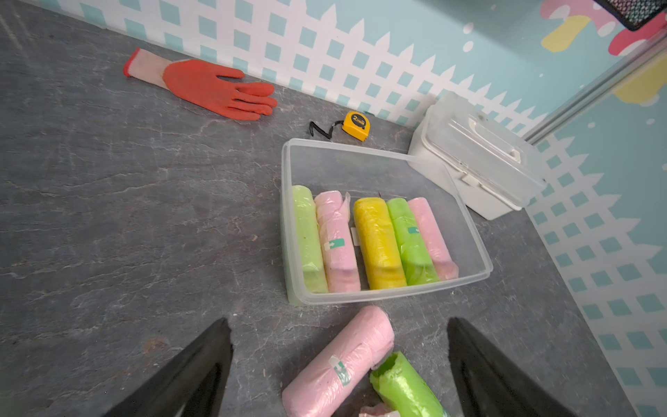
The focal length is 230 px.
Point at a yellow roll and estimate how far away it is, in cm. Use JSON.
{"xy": [380, 254], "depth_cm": 32.8}
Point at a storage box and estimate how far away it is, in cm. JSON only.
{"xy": [390, 168], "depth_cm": 40.8}
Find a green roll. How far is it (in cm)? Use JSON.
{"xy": [420, 271], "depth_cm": 34.1}
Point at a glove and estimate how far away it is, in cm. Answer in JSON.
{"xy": [237, 100], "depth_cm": 41.6}
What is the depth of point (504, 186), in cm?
48.4
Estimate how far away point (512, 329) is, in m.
0.42
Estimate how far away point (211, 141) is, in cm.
36.6
